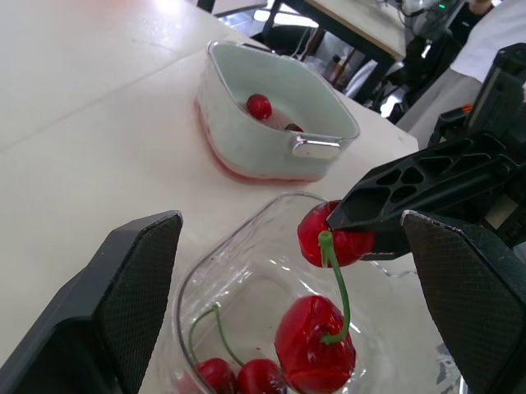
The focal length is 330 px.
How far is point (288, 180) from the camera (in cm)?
34.9
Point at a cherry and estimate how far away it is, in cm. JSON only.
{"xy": [258, 104], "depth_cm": 36.7}
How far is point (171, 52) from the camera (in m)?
0.431
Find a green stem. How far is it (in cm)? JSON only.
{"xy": [325, 240], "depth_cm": 11.4}
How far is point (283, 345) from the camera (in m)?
0.108
